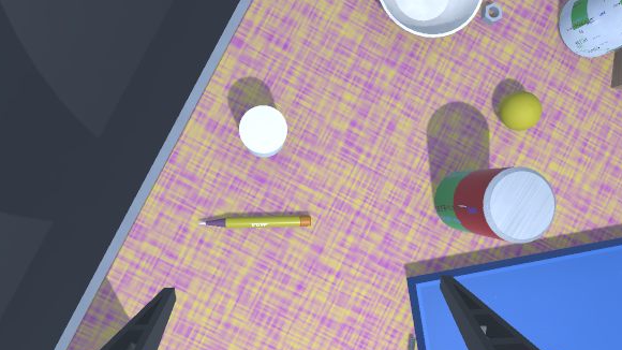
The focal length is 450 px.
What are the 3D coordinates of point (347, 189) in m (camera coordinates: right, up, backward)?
(0.041, -0.016, -0.491)

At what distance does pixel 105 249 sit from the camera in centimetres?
122.2

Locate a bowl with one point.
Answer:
(431, 5)

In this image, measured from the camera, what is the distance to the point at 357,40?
49.5cm

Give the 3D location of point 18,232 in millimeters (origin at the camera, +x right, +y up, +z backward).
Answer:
(-454, -89, -704)

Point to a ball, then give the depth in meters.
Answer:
[520, 111], 0.469 meters

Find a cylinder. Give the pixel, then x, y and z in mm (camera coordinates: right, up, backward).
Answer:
(263, 131), at (-45, 41, -423)

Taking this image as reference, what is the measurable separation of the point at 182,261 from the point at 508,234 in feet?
1.044

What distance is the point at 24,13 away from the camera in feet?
1.569

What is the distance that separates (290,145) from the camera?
1.593ft

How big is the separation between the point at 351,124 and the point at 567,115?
0.254m

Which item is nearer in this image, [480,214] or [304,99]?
[480,214]

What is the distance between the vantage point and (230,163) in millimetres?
479

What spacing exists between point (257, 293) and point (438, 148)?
25.3cm

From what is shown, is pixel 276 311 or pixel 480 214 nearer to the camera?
pixel 480 214

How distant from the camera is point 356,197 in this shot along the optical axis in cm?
49.1

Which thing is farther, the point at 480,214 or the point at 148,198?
the point at 148,198

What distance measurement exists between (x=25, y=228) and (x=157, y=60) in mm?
392

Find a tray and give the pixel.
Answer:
(556,305)

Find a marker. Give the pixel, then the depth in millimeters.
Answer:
[261, 221], 469 millimeters

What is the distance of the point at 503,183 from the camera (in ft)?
1.246

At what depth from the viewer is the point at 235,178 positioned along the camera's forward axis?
18.87 inches

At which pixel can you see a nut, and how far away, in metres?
(494, 10), 0.506 metres
